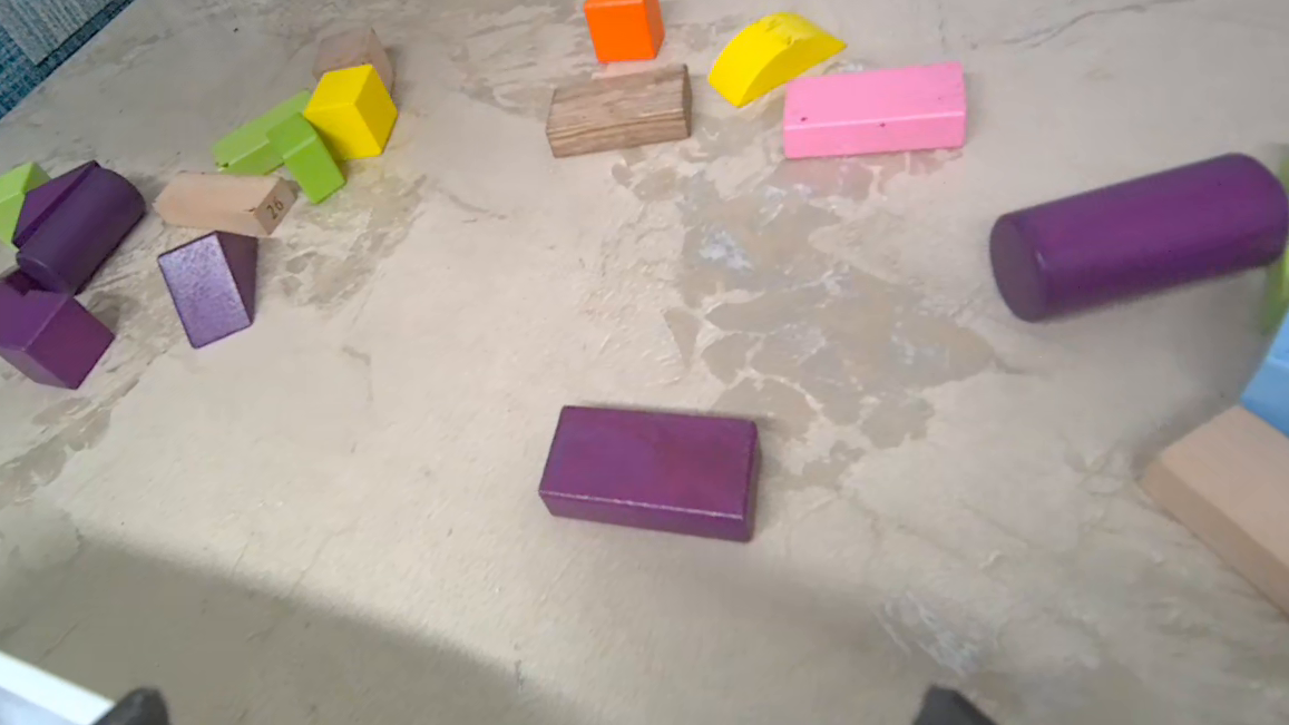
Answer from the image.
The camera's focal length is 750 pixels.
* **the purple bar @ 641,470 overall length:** 5.9 centimetres
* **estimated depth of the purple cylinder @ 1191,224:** 19.5 centimetres
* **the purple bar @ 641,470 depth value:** 21.3 centimetres
